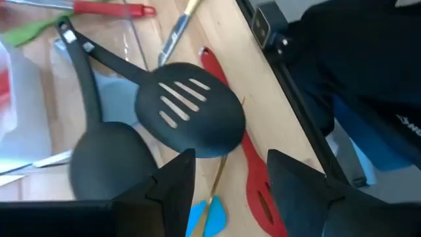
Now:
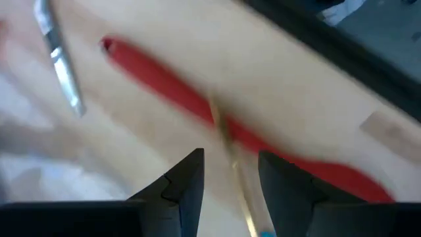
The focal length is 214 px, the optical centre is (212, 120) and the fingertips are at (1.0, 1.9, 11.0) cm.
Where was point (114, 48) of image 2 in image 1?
[207, 53]
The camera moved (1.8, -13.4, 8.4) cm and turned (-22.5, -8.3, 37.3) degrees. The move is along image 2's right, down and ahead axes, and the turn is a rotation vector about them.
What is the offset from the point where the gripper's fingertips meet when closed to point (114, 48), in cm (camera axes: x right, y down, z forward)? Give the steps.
In image 1: (207, 53)
Lens distortion: small
With the camera's turn undone = (207, 53) rotated by (22.5, 8.3, -37.3) degrees = (160, -39)
Parallax in y = -39 - 48 = -87 px
Pixels from centre = -39 - 120 = -159 px
Depth = (focal length * move down - pixels from centre * move ahead) / parallax = (214 * (-13.4) - (-159) * 8.4) / (-87) = (-2867.6 - (-1335.6)) / (-87) = -1532 / (-87) = 17.6 cm
Right of the camera ≈ -8.2 cm
Down from the camera ≈ -6.0 cm
Offset = (right, down, depth) - fingertips = (-8.2, -6.0, 17.6) - (1.0, 1.9, 11.0) = (-9.2, -7.9, 6.6) cm
Between the fingers? no
